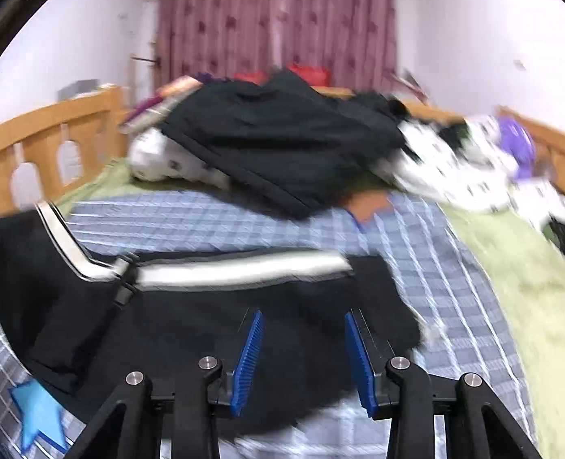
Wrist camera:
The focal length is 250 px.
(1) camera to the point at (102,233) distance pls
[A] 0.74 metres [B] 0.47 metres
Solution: B
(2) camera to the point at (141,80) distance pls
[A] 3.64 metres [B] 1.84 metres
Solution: B
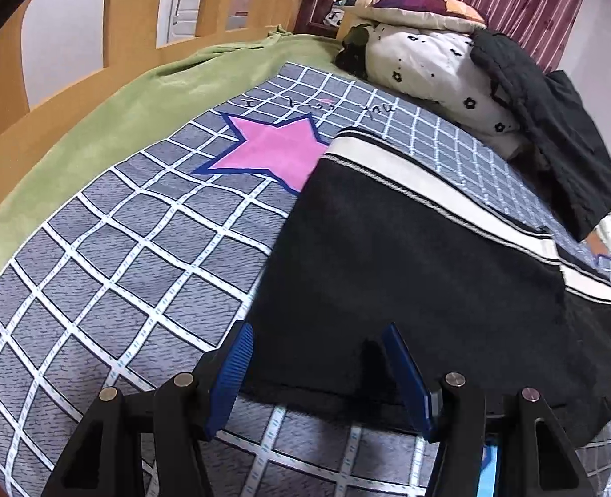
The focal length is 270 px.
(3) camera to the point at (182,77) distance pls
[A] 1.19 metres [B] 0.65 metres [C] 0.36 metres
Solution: C
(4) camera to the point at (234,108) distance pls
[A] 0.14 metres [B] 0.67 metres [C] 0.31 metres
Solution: C
